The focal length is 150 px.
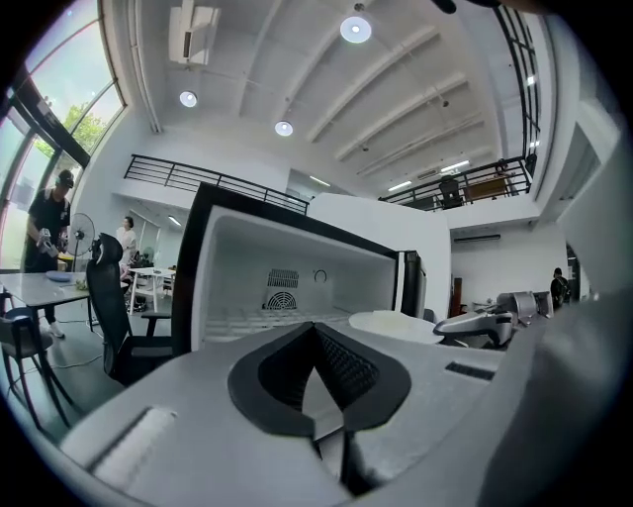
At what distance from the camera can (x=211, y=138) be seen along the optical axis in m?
3.11

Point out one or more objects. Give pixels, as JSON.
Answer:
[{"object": "plate", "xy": [395, 324]}]

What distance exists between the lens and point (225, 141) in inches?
130.95

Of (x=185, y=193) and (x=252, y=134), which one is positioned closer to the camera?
(x=185, y=193)

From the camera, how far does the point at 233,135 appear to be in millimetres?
3427

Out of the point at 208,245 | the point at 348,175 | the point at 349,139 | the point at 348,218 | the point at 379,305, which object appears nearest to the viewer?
the point at 208,245

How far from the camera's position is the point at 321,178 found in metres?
5.02

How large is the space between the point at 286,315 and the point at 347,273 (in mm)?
216

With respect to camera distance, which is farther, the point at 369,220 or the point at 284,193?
the point at 284,193

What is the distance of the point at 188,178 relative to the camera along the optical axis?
2.85m

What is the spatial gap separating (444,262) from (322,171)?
4.78 m

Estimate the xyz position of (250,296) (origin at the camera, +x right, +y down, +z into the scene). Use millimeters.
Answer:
(-159, 113, 344)

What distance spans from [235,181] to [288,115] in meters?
2.63

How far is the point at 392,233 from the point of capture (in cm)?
225.4

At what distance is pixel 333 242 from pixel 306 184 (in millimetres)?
5301

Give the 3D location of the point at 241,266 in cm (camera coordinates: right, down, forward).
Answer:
(-17.6, 3.9, 33.6)

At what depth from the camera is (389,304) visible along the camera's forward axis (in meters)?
0.32

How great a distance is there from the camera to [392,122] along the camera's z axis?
11.059ft
